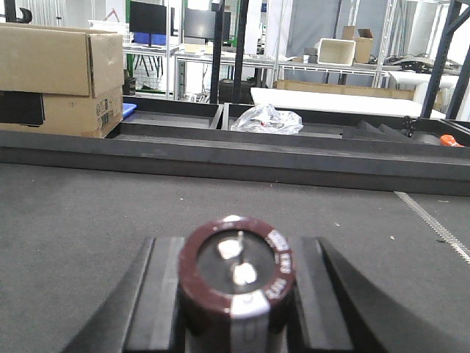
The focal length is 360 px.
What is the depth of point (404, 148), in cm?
112.8
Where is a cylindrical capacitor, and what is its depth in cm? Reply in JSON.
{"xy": [236, 274], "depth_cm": 8.8}
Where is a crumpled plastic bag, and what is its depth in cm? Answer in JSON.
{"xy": [266, 120], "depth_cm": 152.8}
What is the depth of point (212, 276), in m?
0.087
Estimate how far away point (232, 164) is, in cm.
81.7
